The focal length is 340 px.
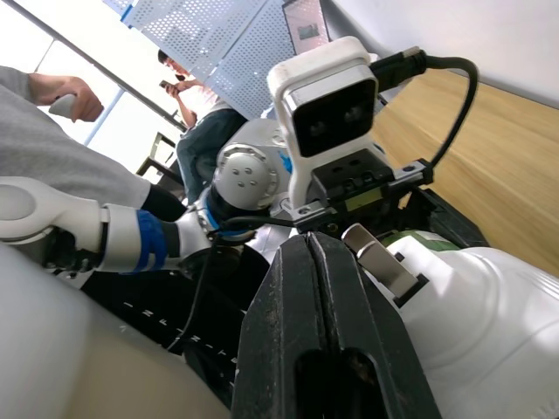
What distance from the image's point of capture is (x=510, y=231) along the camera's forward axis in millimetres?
356

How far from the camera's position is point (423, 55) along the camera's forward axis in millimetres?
165

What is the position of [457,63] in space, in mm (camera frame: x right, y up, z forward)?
(99, 81, 189)

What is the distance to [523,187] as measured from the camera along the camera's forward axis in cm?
37.2

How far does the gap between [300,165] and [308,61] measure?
0.183 ft

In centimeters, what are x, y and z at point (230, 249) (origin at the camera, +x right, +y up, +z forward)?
(-5.4, -4.5, 37.1)

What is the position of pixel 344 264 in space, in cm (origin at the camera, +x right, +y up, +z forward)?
(1.4, -1.3, 7.6)

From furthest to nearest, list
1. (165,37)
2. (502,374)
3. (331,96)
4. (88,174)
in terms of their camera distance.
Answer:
(165,37) > (88,174) > (331,96) > (502,374)

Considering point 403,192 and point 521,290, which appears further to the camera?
point 403,192

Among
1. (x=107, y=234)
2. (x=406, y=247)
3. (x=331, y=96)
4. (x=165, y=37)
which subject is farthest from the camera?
(x=165, y=37)

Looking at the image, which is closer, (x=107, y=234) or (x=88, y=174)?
(x=107, y=234)

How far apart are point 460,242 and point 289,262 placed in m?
0.098

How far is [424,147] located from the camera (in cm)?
52.1

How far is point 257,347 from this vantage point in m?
0.062

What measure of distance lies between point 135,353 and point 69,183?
56.8 centimetres

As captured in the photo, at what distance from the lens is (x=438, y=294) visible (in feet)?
0.302

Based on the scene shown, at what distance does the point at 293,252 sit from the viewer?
83 millimetres

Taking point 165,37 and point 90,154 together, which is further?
point 165,37

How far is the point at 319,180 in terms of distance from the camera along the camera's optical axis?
18.2cm

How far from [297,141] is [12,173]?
656 mm

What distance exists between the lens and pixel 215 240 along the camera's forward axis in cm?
35.0

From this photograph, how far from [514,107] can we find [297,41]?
34.71 inches
